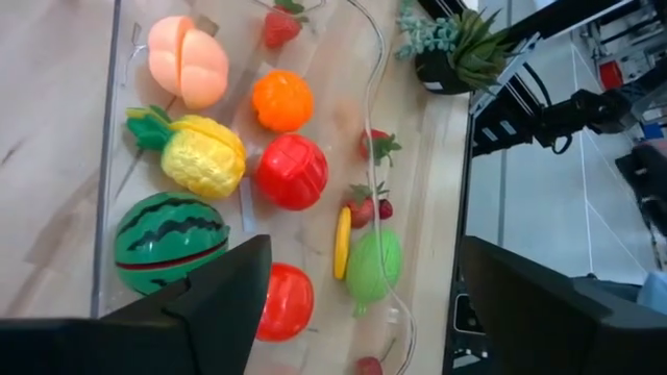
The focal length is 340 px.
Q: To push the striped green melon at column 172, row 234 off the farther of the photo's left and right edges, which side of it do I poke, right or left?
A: Left
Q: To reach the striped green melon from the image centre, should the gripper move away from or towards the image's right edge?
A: Away from
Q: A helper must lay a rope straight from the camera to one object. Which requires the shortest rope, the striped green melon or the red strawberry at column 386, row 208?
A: The striped green melon
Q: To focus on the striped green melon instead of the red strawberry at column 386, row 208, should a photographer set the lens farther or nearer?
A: Nearer
